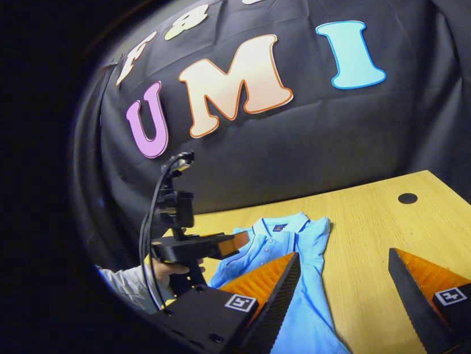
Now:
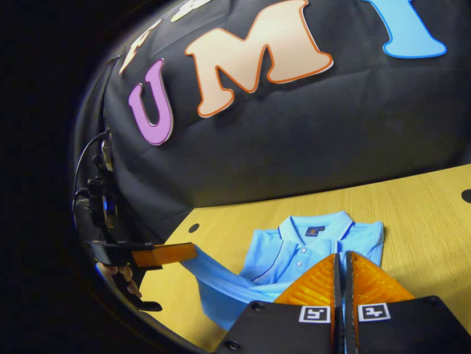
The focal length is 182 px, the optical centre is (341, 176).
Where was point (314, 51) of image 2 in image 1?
[279, 86]
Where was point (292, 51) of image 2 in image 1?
[263, 86]
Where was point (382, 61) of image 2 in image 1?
[332, 92]
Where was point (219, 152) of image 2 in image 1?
[206, 167]
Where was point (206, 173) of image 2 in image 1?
[195, 184]
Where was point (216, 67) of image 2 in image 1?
[205, 96]
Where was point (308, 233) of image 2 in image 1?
[275, 229]
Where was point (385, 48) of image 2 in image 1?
[333, 81]
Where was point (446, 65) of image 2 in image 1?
[385, 91]
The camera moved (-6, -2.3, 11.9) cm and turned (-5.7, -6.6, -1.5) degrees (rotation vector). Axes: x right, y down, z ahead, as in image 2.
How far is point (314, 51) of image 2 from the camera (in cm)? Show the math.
Same point in image 1: (279, 86)
Lens distortion: too large to triangulate
Depth by eye ≈ 31.0 cm
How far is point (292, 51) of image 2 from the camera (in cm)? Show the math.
Same point in image 1: (263, 86)
Lens distortion: too large to triangulate
Depth by eye ≈ 30.5 cm
